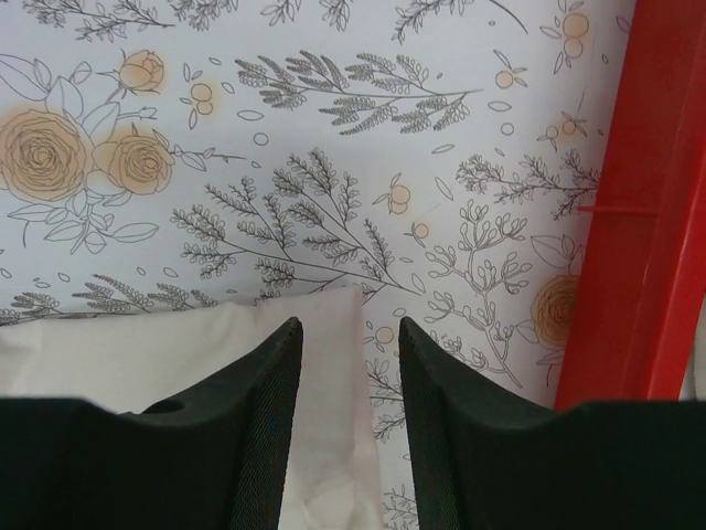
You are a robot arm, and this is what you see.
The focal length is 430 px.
Is it the case that pixel (55, 410) lies farther from the camera than pixel (365, 190)? Answer yes or no.
No

how far away is pixel (34, 325) from the camera in this shot
Reply in plain English.
0.198 m.

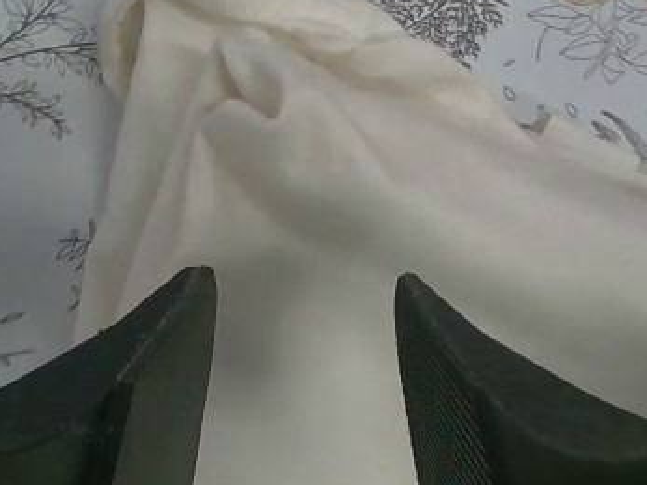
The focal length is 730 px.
Is it the case that pixel (412, 81) lies farther from the camera than pixel (560, 429)? Answer yes or no.
Yes

how far away is the cloth at pixel (470, 209) from the camera in this shot
Reply in plain English.
0.182 m.

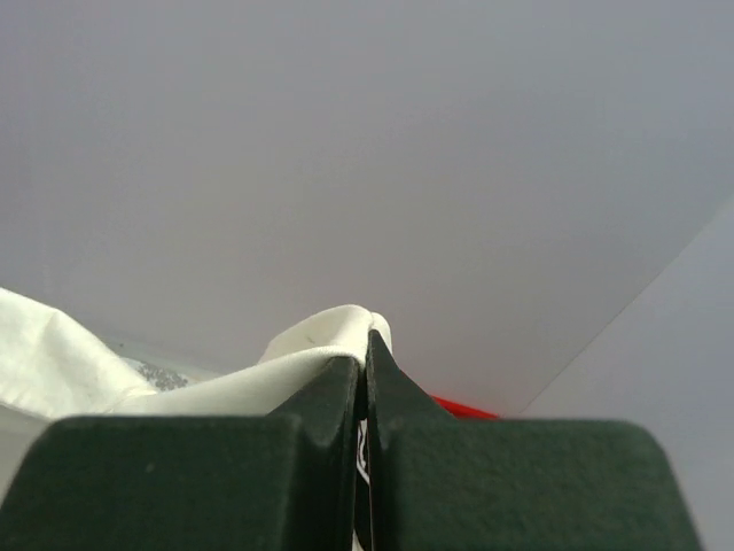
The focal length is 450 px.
Is it the case that pixel (53, 292) lies farther from the camera than pixel (156, 170)? Answer yes or no.
Yes

how far away is pixel (406, 46) from the camera in this shot
Reply in plain English.
0.470 m.

